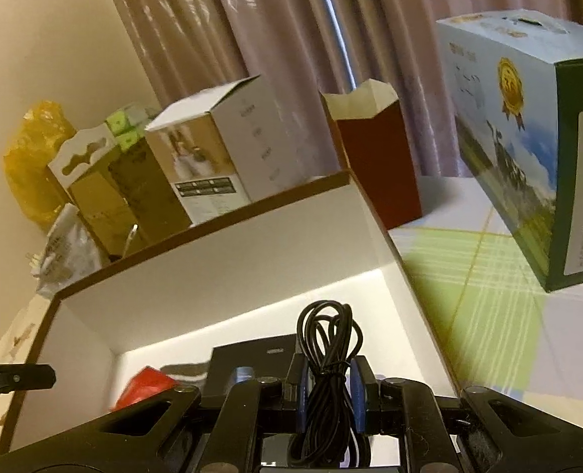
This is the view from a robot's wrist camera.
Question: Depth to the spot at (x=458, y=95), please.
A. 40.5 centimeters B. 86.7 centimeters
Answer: A

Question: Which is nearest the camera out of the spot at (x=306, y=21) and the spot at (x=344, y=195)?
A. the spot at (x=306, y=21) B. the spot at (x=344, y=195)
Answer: B

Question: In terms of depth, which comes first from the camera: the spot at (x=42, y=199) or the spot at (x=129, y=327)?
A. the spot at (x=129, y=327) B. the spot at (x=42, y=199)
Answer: A

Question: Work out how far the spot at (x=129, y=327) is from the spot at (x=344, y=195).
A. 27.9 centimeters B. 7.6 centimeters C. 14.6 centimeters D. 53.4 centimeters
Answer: A

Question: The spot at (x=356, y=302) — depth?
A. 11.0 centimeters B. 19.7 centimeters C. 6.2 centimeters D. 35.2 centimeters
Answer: D

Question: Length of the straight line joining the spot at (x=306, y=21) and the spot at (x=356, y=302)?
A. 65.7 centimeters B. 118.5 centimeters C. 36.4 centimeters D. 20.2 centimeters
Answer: B

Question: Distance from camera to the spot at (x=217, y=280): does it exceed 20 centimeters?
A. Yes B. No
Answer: A

